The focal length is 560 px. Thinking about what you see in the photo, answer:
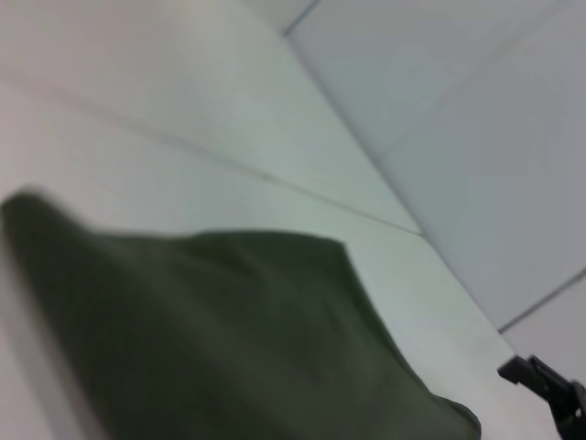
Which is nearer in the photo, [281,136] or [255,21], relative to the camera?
[281,136]

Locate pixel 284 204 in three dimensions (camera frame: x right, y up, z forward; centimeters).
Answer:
(-0.2, 2.0, 57.7)

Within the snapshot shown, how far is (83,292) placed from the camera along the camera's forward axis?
267 mm

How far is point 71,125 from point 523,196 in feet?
2.418

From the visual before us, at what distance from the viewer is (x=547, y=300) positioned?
2.823 feet

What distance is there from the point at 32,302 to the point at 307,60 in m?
1.003

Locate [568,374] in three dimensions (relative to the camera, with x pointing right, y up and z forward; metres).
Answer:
(0.414, -0.222, 0.829)

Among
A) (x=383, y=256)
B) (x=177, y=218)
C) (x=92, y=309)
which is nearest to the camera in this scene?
(x=92, y=309)

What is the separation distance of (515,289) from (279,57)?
0.590 meters

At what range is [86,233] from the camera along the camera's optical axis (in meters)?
0.297

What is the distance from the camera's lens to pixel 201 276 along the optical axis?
362mm

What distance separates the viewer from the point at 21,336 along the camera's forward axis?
245mm

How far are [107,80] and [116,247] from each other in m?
0.205

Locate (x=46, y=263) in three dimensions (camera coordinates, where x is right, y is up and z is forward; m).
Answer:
(-0.114, -0.019, 0.268)

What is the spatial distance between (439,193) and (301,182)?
1.303 ft

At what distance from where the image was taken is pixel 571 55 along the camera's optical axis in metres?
0.887

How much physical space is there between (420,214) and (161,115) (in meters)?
0.608

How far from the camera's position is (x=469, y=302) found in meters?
0.886

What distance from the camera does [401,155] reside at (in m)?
1.027

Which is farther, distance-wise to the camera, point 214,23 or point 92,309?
point 214,23

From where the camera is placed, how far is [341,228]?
666 millimetres

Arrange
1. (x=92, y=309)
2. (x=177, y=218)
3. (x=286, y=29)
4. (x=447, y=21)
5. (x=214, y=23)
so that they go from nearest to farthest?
(x=92, y=309) < (x=177, y=218) < (x=214, y=23) < (x=447, y=21) < (x=286, y=29)

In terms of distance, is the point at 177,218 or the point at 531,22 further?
the point at 531,22
